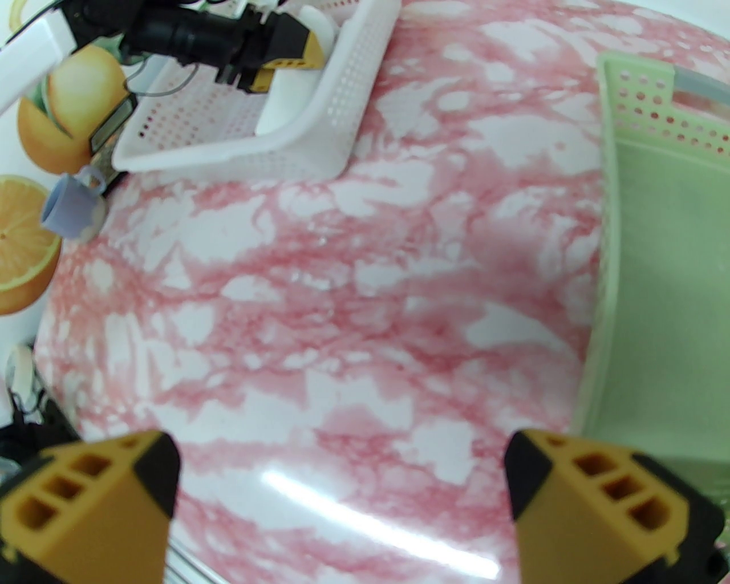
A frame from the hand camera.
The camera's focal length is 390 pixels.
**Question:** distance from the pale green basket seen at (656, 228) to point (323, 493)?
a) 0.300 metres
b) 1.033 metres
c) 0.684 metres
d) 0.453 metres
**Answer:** a

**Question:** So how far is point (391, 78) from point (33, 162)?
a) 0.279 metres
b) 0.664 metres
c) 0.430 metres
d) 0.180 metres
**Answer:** b

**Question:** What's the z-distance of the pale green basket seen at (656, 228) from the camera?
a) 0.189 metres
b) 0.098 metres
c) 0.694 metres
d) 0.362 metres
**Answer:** a

